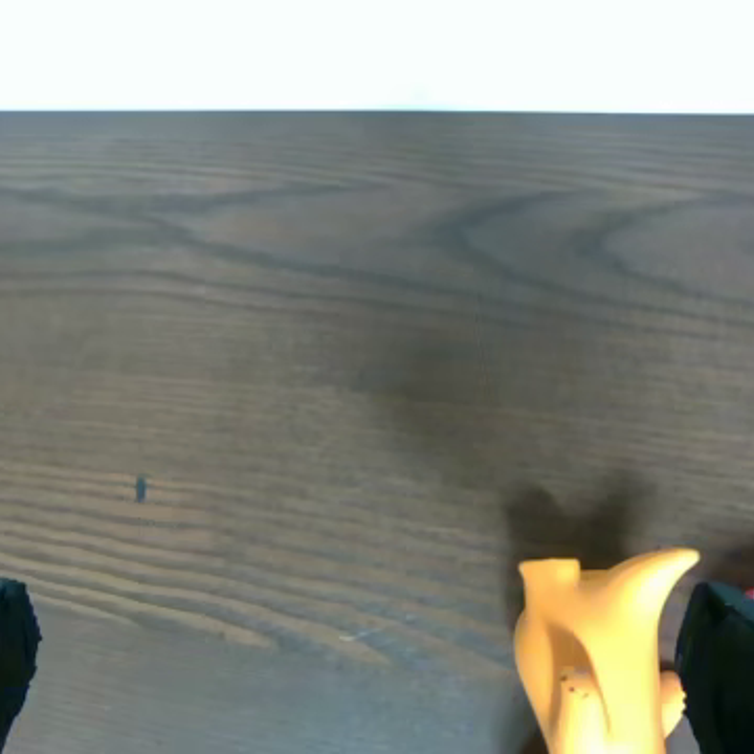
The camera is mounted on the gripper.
In the image from the wrist camera, what shift lines the gripper up on the yellow toy in centimeters? Return JSON. Positive means right and down.
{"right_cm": 10.0, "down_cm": 15.2}
After a 20 centimetres push forward along its pointing axis, is the end effector still shy of the yellow toy? Return JSON.
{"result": false}
